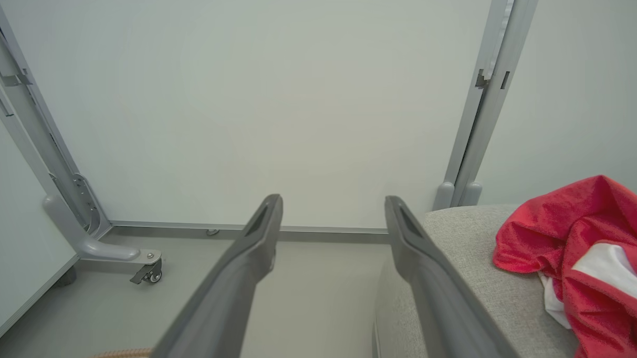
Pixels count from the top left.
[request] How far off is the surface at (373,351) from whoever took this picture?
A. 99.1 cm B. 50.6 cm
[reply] B.
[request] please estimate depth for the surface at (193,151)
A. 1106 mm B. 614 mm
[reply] B.
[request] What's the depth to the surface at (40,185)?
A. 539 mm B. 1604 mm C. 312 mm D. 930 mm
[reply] A.
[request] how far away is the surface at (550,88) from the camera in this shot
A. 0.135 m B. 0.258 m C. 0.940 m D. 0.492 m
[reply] D.
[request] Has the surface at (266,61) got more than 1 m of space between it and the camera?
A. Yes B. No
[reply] B.
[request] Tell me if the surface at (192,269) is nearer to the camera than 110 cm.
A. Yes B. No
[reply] A.
